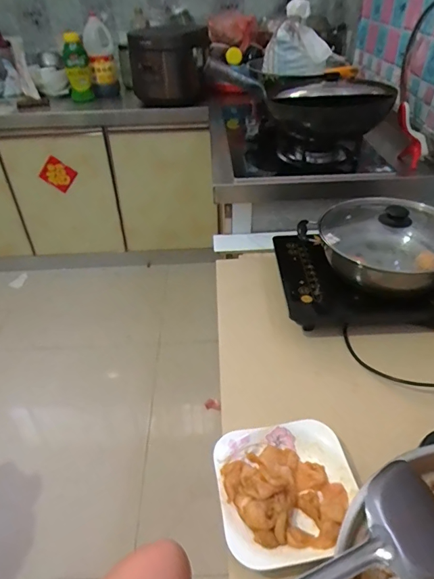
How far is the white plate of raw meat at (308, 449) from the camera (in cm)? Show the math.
Edges: (285, 422), (285, 568)
Physical size ≈ 19.0 cm
Apparent size = 568 − 422 = 146 px
Focal length ≈ 410 px
Distance from the camera = focal length × physical size / apparent size = 410 × 19.0 / 146 = 53.4 cm
